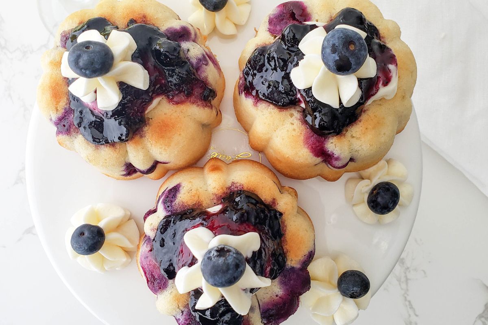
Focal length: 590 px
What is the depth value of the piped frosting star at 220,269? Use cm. 26.5 centimeters
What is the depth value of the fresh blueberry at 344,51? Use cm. 28.2 centimeters
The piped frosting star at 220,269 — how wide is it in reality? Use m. 0.045 meters
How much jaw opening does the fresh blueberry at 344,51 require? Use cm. 2.2 centimeters
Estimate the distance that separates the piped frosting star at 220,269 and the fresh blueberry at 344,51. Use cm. 11.8 centimeters
